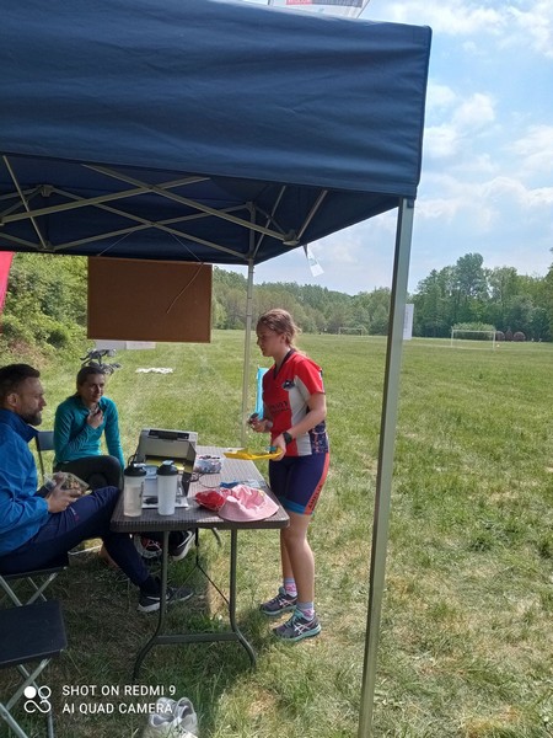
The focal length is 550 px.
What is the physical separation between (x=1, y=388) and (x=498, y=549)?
333cm

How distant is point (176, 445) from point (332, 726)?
54.5 inches

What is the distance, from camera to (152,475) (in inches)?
97.5

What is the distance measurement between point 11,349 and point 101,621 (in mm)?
11047

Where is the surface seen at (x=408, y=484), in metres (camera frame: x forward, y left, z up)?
(5.26, -1.27, -1.11)

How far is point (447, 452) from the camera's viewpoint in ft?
22.8

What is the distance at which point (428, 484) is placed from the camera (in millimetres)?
5285

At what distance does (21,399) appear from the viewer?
7.43ft

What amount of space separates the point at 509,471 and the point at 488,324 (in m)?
43.7

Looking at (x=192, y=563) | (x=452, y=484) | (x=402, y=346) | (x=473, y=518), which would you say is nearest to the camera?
(x=402, y=346)

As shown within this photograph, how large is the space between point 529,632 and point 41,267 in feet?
51.5

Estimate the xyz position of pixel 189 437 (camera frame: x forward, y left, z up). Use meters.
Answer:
(2.88, 0.46, -0.36)

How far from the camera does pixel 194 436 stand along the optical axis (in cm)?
294

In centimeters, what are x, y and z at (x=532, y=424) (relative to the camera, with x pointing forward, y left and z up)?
(944, -444, -97)

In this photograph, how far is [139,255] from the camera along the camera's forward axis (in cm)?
434

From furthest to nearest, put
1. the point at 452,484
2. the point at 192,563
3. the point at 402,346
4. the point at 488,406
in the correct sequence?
1. the point at 488,406
2. the point at 452,484
3. the point at 192,563
4. the point at 402,346

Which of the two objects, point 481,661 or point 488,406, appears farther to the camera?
point 488,406

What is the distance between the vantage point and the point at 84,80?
1.44 metres

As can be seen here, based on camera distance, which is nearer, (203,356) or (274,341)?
(274,341)

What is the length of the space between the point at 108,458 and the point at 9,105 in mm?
2190

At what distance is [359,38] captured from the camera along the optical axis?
5.26 feet

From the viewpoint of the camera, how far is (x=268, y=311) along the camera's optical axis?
256cm

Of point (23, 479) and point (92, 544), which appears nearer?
point (23, 479)
